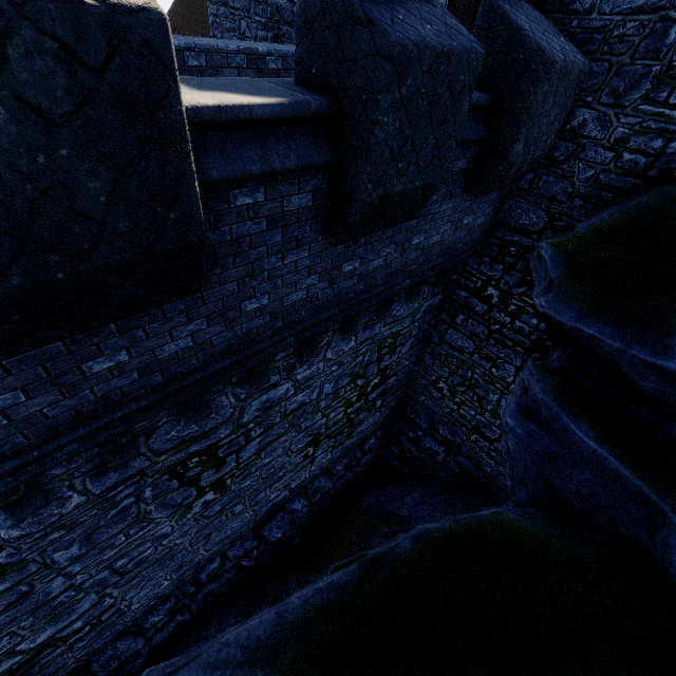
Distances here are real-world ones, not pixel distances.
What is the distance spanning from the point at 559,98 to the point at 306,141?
412cm

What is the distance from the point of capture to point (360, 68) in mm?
2773

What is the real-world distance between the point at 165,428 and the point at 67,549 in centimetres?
229

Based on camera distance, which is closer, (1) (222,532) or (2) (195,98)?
(2) (195,98)

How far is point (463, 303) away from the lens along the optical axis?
28.6ft

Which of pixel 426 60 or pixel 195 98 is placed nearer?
pixel 195 98

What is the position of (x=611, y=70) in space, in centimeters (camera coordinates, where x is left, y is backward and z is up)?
(-414, -512, 406)

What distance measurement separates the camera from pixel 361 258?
15.4 feet

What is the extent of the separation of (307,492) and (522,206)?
9648 mm

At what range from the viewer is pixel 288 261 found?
3.79 metres

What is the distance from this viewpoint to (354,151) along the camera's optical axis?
3158 mm

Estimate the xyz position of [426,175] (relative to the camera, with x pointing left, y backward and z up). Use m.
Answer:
(-0.97, -3.70, 1.78)

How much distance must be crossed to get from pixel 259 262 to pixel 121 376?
1.71m

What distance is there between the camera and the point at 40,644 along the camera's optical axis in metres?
5.80

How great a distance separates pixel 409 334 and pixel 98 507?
7.28m

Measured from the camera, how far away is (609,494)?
3.49 m

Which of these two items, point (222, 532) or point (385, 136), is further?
point (222, 532)

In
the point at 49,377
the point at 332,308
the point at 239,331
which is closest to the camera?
the point at 49,377

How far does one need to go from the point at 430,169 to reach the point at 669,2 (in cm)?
435

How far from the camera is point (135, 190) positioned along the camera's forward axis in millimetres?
1919

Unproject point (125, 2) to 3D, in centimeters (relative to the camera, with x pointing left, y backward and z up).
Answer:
(95, -150, 149)

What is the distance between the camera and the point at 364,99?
9.39 feet

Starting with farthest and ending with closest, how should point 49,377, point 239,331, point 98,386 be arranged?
1. point 239,331
2. point 98,386
3. point 49,377
